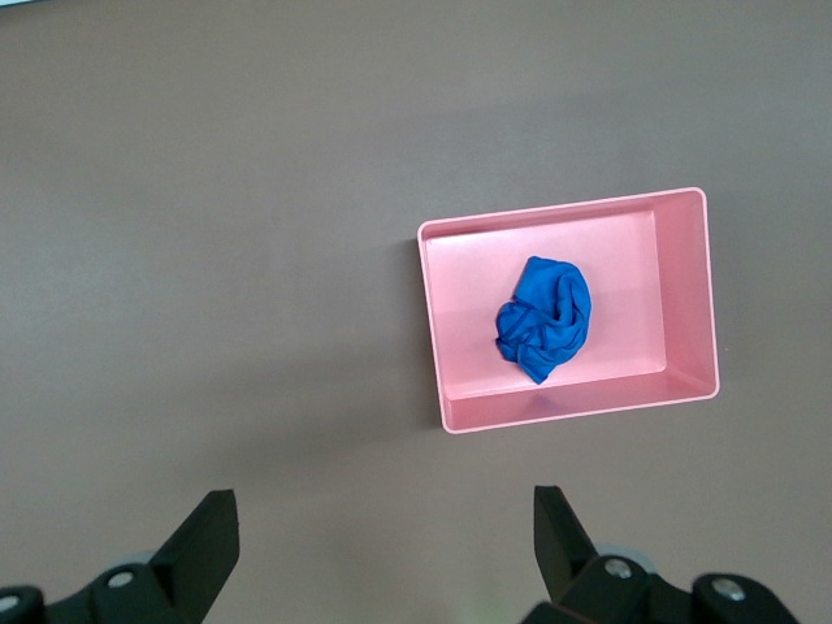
Say right or left: which way should the pink bin at 637,247 move to be centred horizontally in this photo?
left

In which direction, left or right, would the cloth at 544,324 need to slide to be horizontally centred in this wrist-camera image?
left

Is the cloth at 544,324 narrow enough to fit in the gripper, which opens to 0.23m? True or false?
true

